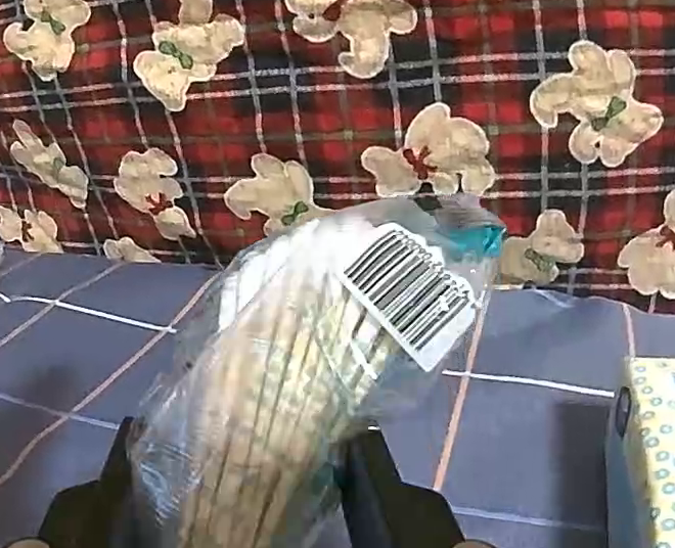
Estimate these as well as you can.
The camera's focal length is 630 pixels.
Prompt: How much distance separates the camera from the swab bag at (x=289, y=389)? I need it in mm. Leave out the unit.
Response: 100

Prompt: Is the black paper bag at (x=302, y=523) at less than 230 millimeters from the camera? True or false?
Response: black paper bag not visible

